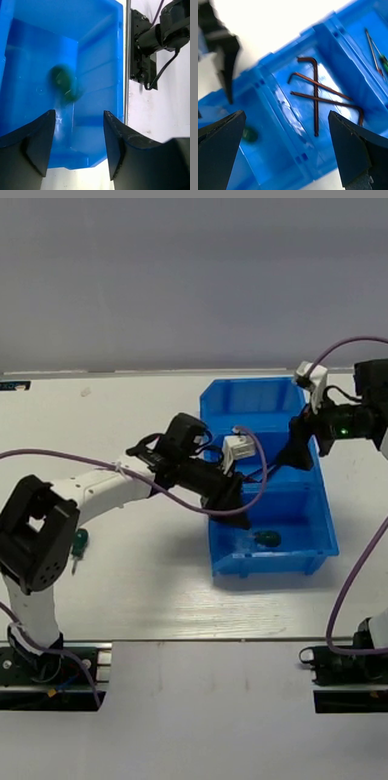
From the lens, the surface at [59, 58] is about 28 cm away.
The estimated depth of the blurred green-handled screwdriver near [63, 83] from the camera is 28 cm.
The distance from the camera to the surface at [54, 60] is 27 cm.
